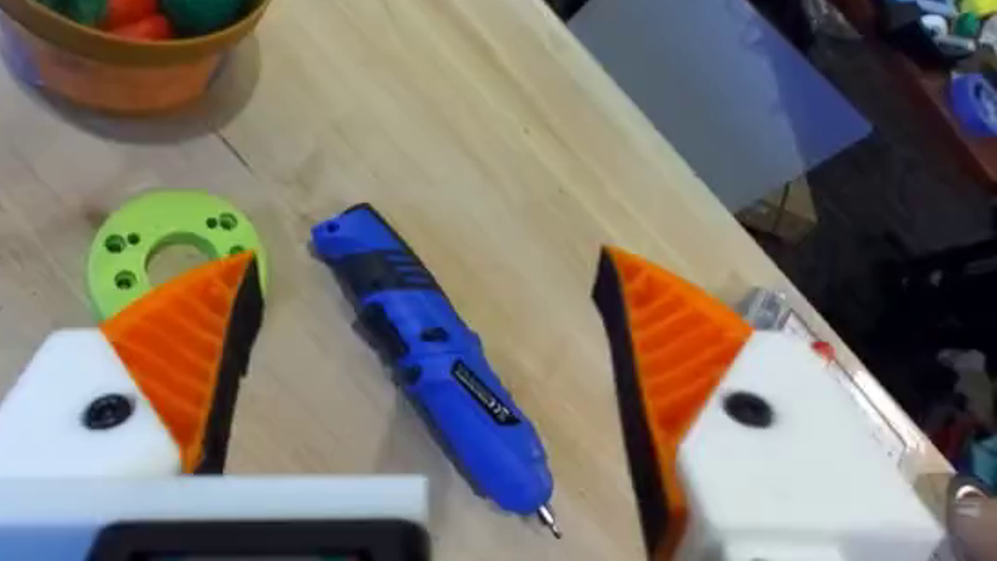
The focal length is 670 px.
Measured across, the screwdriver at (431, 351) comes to 0.052 m.
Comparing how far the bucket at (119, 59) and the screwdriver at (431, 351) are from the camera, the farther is the screwdriver.
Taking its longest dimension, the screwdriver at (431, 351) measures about 0.201 m.
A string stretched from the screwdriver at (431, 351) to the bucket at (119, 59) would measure 0.216 m.
